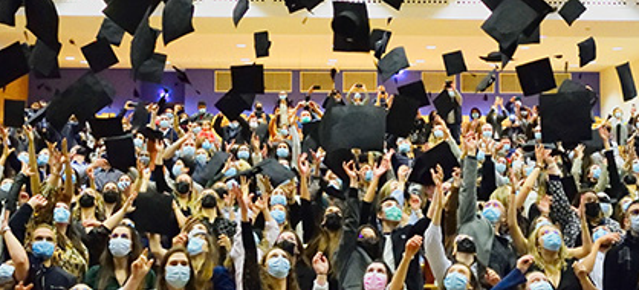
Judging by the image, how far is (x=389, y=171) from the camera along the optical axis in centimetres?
852

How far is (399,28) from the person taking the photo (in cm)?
1581

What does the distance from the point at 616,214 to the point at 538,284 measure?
3.35m

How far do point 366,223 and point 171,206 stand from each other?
1.28 m

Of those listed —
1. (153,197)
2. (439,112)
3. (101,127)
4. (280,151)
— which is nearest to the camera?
(153,197)

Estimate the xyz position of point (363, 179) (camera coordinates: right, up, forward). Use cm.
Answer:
(35, -28, 760)

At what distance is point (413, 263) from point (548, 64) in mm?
2752

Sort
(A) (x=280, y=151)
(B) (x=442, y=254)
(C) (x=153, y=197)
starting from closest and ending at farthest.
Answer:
(B) (x=442, y=254), (C) (x=153, y=197), (A) (x=280, y=151)

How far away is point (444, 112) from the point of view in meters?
8.53

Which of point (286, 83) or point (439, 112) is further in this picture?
point (286, 83)

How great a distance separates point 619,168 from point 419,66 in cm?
1420

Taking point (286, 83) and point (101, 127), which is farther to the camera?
point (286, 83)

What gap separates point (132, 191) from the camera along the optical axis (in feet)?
20.4

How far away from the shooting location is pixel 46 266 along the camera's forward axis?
210 inches

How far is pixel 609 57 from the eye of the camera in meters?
21.5

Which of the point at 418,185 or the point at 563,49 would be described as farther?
the point at 563,49

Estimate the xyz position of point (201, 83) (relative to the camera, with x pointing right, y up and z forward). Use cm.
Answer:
(-297, 155, 2374)

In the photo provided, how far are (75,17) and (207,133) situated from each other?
5.34 metres

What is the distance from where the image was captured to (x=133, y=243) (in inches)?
212

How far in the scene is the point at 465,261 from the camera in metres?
4.73

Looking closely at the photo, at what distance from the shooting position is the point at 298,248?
18.3 feet

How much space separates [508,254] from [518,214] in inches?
41.8

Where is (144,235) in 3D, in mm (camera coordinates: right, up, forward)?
(-1254, -653, 6758)
